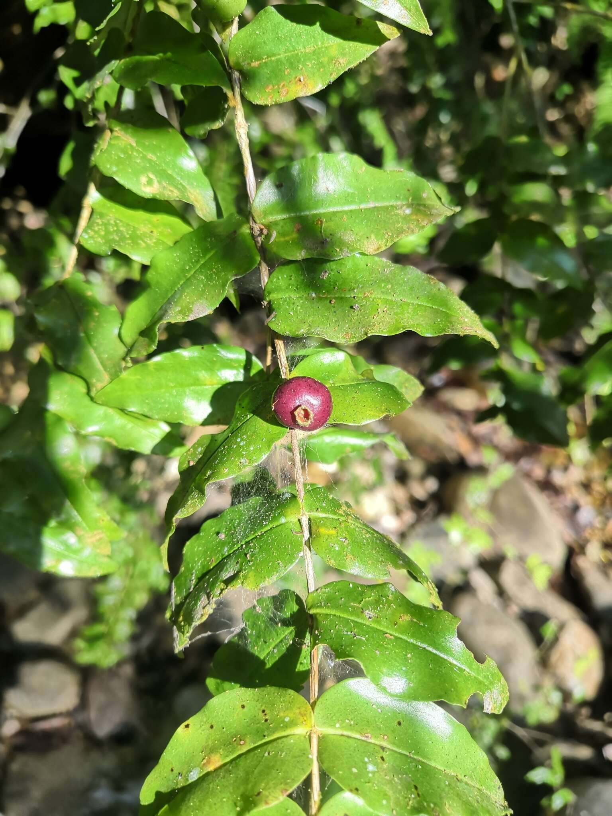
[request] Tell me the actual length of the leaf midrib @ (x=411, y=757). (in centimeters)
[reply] 4.4
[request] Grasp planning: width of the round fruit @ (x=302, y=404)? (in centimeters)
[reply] 1.3
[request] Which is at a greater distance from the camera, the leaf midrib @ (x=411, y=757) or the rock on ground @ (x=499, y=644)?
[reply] rock on ground
